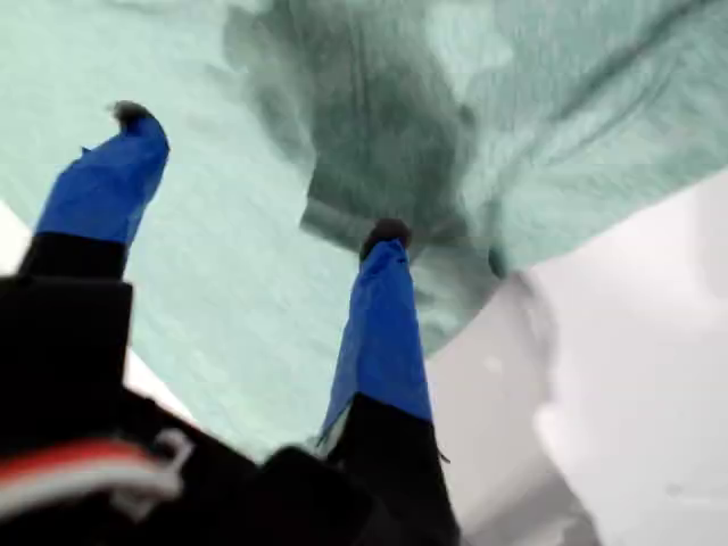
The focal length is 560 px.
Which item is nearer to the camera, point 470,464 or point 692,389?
point 692,389

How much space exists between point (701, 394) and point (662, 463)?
0.144 ft

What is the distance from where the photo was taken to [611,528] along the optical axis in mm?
273

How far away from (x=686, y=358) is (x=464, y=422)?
0.113 meters

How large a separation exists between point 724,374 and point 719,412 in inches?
0.76

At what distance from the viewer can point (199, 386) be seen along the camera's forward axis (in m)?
0.340

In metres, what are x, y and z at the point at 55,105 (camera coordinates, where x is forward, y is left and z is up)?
(0.257, 0.139, 0.077)

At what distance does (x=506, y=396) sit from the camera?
10.31 inches

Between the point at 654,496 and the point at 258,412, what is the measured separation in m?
0.211

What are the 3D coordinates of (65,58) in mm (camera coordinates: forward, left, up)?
(241, 126, 92)

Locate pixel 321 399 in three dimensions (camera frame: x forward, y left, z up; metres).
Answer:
(0.313, 0.022, -0.071)

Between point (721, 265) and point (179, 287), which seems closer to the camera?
point (721, 265)

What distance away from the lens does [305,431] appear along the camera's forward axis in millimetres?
332

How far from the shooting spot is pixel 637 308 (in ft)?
0.656

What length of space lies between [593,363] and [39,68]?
10.57 inches

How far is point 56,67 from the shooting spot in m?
0.245

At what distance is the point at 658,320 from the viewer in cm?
19.9

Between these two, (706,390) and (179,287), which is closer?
(706,390)

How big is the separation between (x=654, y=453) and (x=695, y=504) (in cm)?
3.1

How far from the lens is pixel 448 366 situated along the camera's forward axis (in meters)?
0.268

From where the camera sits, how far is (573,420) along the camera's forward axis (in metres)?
0.249
